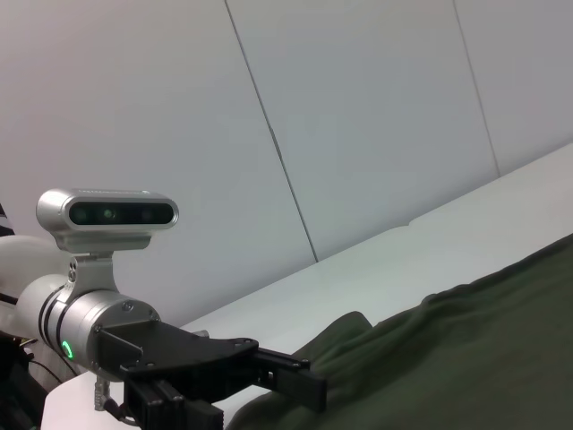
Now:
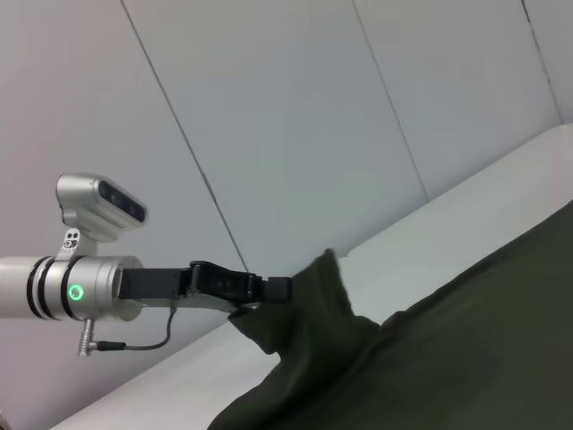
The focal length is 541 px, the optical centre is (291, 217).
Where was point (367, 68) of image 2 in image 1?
[450, 31]
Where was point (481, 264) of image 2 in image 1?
[554, 246]
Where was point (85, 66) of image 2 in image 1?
[166, 13]
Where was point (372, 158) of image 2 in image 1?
[444, 126]
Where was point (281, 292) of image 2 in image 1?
moved
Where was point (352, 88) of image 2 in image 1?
[431, 51]
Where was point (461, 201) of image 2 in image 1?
[536, 179]
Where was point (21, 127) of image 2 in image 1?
[101, 70]
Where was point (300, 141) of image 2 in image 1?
[371, 104]
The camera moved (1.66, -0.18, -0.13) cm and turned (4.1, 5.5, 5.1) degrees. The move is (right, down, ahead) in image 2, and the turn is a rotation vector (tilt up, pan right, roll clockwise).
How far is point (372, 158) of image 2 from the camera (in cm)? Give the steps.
In image 1: (444, 126)
Lens distortion: small
Without the rotation = (444, 126) rotated by (-4.1, -5.5, -5.1) degrees = (381, 156)
Shift in x = 381 - 372 = 9 px, too small to triangulate
Estimated depth ≈ 98.4 cm
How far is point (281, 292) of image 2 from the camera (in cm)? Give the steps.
In image 1: it moved, so can't triangulate
Estimated depth ≈ 45.5 cm
